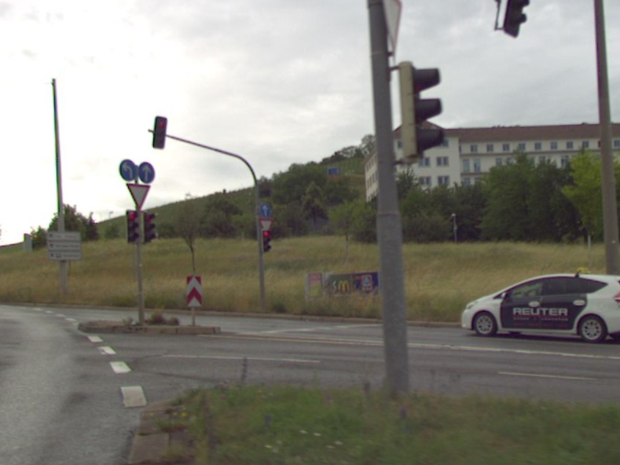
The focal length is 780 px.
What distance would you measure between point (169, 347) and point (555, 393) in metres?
11.0

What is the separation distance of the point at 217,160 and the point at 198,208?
2564cm

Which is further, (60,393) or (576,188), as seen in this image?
(576,188)

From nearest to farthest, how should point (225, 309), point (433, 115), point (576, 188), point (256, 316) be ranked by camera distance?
point (433, 115), point (256, 316), point (225, 309), point (576, 188)

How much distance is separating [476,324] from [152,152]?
12.4m

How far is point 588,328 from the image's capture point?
17.8m

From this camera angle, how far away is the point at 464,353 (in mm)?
16909

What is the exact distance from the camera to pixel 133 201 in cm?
2108

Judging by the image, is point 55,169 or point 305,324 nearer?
point 305,324

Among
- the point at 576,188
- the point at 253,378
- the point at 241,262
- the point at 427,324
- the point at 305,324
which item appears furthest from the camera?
the point at 241,262

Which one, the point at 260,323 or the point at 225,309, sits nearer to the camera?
the point at 260,323

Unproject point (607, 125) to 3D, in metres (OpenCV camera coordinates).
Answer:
(8.16, -2.85, 21.57)

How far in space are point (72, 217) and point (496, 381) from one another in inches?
2141

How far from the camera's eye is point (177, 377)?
1221 centimetres

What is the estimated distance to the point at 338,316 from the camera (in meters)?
28.0

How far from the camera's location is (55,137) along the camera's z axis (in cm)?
4291

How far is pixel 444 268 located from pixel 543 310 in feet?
99.7

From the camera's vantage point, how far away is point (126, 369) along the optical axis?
13466 mm

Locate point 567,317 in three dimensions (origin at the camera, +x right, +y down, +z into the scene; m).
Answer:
(5.99, 1.94, 18.10)

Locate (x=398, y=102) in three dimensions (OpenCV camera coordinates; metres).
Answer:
(0.79, -1.13, 7.09)

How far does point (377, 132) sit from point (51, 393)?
619 centimetres

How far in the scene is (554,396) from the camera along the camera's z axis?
939cm

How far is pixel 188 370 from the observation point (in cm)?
1320
